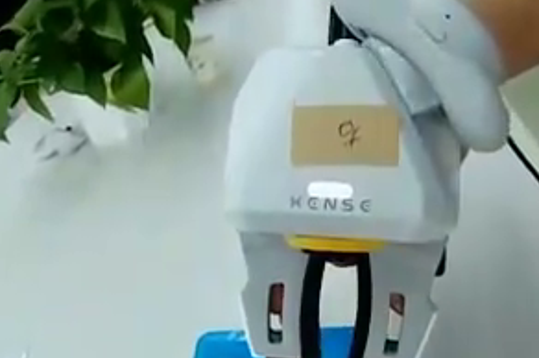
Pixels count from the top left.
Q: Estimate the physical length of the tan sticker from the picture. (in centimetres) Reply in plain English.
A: Along its longest axis, the tan sticker measures 2.5 centimetres.
